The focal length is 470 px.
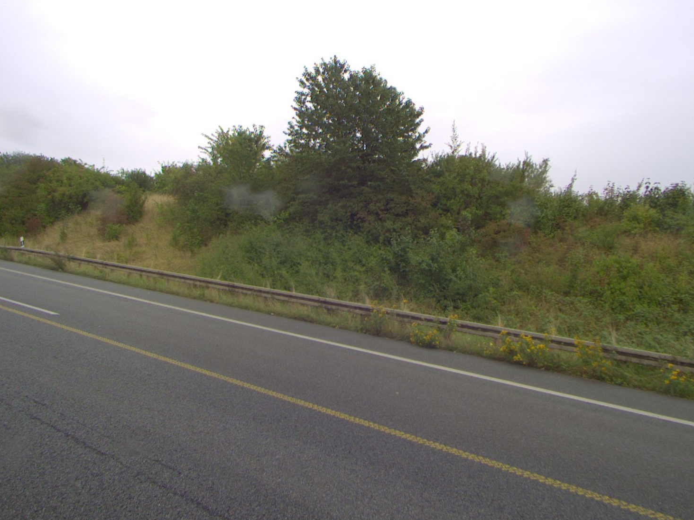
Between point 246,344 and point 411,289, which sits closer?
point 246,344

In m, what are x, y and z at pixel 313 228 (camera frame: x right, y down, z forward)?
(-1.66, -1.50, 23.33)

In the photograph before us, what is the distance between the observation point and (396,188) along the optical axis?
21979mm

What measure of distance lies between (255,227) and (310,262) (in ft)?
20.5

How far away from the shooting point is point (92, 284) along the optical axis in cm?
1715

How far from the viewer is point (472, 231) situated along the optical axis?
2100cm

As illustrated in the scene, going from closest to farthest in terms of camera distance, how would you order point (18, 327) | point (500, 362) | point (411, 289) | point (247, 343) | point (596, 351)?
point (18, 327) < point (247, 343) < point (596, 351) < point (500, 362) < point (411, 289)

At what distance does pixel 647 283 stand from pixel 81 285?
1903 cm

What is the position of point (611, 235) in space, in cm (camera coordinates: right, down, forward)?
(1026, -89, 1831)

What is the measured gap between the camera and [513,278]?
58.1 ft

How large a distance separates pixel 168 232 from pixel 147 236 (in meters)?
1.55

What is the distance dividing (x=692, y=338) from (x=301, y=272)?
1371 cm

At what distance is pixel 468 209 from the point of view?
823 inches

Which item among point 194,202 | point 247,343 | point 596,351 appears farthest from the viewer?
point 194,202

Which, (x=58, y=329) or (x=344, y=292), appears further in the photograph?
(x=344, y=292)

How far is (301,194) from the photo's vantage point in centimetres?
2613

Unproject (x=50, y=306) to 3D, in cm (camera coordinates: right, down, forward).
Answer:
(-654, 99, 1023)

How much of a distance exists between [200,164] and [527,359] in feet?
103

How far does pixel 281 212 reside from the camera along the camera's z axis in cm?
2507

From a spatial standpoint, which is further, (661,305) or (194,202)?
(194,202)

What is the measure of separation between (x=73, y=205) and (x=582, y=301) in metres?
36.6

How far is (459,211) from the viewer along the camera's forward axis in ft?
72.2

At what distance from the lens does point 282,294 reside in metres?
15.7
